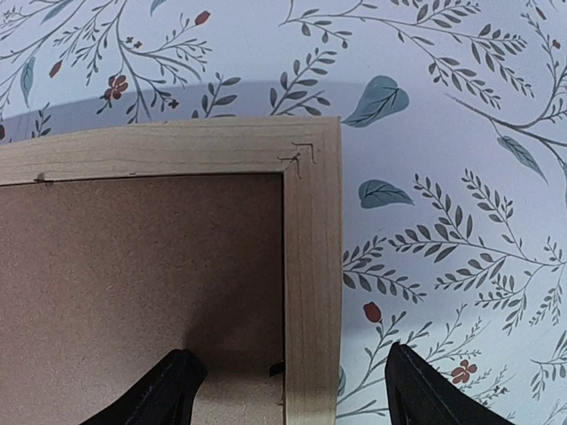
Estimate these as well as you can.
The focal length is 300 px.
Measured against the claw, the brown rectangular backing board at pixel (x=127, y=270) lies left.
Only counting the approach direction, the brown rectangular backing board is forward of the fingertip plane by 1.4 cm.
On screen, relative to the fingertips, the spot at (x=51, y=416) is lower.
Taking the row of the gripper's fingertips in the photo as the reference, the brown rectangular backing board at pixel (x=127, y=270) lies above it.
